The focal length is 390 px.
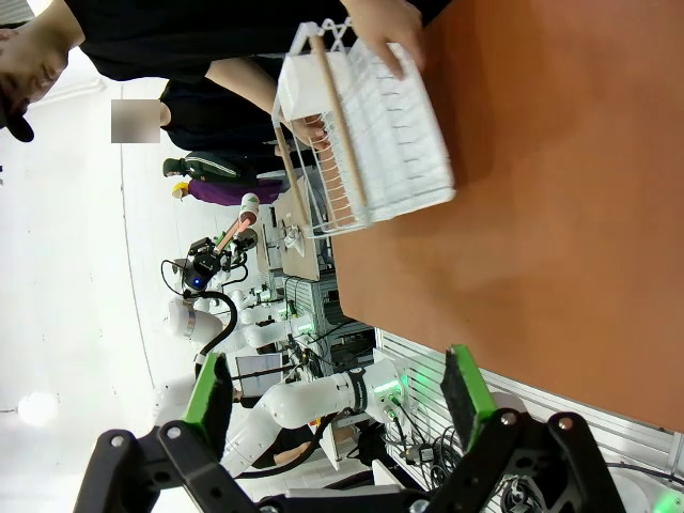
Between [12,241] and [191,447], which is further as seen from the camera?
[12,241]

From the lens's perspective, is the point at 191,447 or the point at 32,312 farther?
the point at 32,312

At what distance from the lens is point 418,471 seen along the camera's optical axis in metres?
1.012

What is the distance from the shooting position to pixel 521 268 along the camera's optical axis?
0.507 m

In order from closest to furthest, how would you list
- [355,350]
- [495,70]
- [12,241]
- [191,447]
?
[191,447], [495,70], [355,350], [12,241]

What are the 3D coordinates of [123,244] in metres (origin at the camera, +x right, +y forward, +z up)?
(-1.949, 3.060, 0.177)

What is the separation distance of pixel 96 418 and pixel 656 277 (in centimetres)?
395.8

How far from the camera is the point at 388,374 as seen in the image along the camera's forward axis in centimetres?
108.7

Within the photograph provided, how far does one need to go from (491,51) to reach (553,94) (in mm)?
137

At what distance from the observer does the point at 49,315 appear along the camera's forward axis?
110.43 inches

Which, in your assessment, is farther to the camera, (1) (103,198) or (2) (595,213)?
(1) (103,198)

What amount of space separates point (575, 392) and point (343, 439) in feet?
6.395

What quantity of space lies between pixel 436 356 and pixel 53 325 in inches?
136.32

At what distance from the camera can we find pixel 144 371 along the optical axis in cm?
308.3

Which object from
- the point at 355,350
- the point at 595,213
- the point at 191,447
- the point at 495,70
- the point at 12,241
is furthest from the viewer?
the point at 12,241

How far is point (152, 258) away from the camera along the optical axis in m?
3.144

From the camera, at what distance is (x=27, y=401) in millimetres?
2670

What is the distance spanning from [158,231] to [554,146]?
3.345m

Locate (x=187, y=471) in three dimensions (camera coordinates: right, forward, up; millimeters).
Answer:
(-42, 88, -56)

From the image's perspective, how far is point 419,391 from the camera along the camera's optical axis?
3.317 feet

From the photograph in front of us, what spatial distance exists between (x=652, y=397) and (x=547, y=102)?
1.201 ft

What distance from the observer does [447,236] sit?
681 mm

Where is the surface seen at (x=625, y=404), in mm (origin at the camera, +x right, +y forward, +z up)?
(325, 339, -161)
